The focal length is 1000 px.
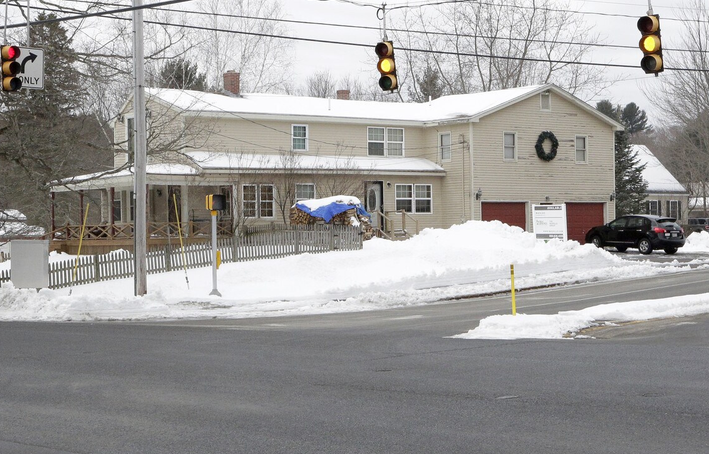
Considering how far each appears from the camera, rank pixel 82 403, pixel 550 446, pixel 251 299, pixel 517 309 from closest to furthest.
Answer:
pixel 550 446, pixel 82 403, pixel 517 309, pixel 251 299

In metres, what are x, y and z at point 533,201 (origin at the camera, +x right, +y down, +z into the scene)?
(8.78, -1.23, 48.89)

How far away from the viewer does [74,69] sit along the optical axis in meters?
32.6

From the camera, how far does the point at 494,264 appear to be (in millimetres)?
33165

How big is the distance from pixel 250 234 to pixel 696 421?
26.0 m

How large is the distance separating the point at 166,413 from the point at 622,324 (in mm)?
10271

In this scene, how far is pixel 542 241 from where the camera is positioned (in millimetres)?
35612

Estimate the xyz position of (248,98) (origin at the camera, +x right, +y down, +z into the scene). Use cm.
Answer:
(-504, -614, 4771)

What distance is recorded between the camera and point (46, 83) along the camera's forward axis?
33.4 meters

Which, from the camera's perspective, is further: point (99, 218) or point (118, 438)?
point (99, 218)

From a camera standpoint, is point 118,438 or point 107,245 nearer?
point 118,438

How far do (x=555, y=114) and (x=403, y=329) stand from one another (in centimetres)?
3348

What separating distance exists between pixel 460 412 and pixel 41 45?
76.3ft

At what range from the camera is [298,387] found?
11672 mm

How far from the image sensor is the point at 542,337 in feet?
53.1

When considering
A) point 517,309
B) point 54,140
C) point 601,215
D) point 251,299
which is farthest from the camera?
point 601,215

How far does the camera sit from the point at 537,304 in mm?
23718

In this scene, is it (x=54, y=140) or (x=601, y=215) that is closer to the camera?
(x=54, y=140)

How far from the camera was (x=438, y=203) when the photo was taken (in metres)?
48.2

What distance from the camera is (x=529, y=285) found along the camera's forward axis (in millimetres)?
30415

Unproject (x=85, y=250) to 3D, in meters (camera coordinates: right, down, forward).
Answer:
(-11.26, 0.95, 42.36)

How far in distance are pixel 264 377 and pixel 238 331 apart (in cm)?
636

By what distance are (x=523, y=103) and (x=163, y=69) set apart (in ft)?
60.1
